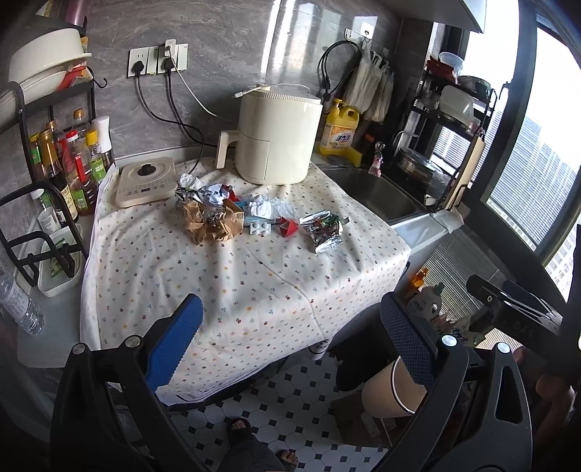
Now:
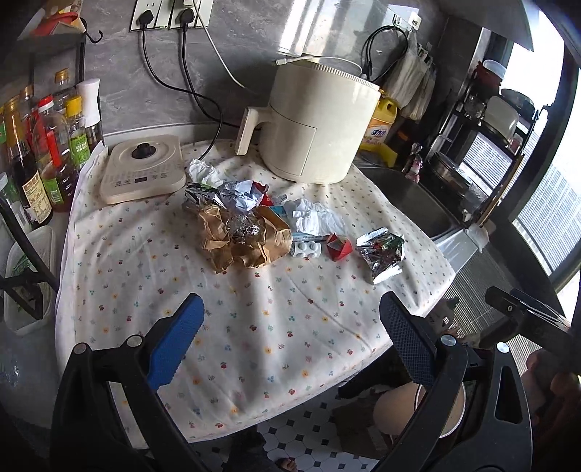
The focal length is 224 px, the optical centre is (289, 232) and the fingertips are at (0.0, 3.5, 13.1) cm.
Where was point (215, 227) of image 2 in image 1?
[194, 214]
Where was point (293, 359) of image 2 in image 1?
[242, 298]
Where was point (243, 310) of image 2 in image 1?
[210, 266]
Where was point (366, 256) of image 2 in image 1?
[311, 233]
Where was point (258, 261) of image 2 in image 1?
[222, 235]
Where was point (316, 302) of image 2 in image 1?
[264, 263]
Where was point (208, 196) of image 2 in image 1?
[190, 195]
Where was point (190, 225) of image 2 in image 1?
[180, 218]
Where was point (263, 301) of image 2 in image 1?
[225, 261]
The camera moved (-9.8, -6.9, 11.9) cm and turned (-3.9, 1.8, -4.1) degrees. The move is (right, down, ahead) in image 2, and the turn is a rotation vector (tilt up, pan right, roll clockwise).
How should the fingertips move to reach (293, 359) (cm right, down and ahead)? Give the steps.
Match in image 1: (242, 298)
Lens distortion: too large to triangulate
Estimated depth: about 22.9 cm
Right of the camera: about 0.5 cm
Down from the camera: about 14.7 cm
Offset = (right, down, depth) - fingertips = (0.5, 14.7, 22.9) - (0.0, 3.5, 13.1) = (0.5, 11.2, 9.8) cm
If I closed now, would that point be between the fingertips? no
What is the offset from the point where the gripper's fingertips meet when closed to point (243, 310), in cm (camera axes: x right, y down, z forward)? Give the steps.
Match in image 1: (210, 266)
Lens distortion: small
Without the rotation = (210, 266) rotated by (3.9, -1.8, 4.1) degrees = (201, 245)
Disparity in y = 245 - 310 = -65 px
Pixels from centre = 245 - 232 = 13 px
Depth = (focal length * move down - pixels from centre * move ahead) / disparity = (224 * (-6.9) - 13 * 11.9) / (-65) = (-1545.6 - 154.7) / (-65) = -1700.3 / (-65) = 26.2 cm
Right of the camera: about -5.8 cm
Down from the camera: about 9.7 cm
Offset = (right, down, depth) - fingertips = (-5.8, 9.7, 26.2) - (0.0, 3.5, 13.1) = (-5.8, 6.2, 13.1) cm
If I closed now, would that point be between the fingertips? no
